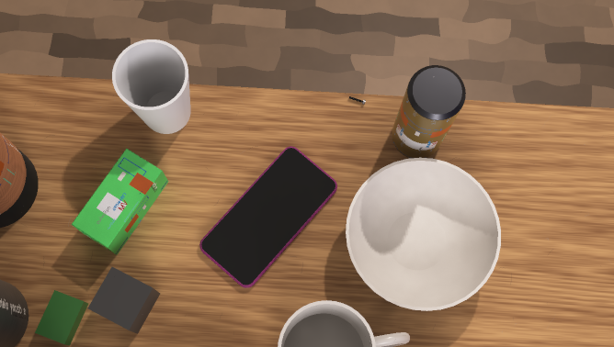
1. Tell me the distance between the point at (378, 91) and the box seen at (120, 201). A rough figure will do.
Around 83 centimeters.
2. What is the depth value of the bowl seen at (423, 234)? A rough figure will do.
84 centimeters, roughly.
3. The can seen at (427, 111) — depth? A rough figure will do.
Depth: 74 centimeters.
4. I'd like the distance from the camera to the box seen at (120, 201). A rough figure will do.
Somewhere near 80 centimeters.
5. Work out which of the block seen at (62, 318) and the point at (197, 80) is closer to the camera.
The block seen at (62, 318) is closest.
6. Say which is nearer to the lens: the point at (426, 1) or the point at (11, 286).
Pretty sure it's the point at (11, 286).
